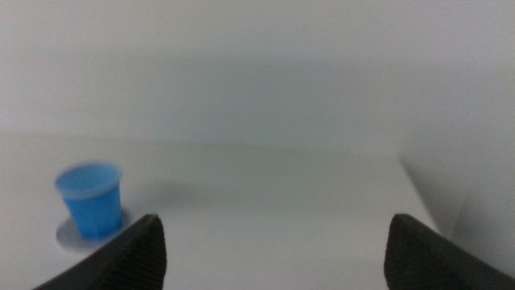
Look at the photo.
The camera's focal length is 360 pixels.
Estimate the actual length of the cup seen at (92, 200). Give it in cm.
~9.2cm.

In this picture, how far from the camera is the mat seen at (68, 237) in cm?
~44.1cm.

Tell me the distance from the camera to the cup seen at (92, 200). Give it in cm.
~40.1cm.

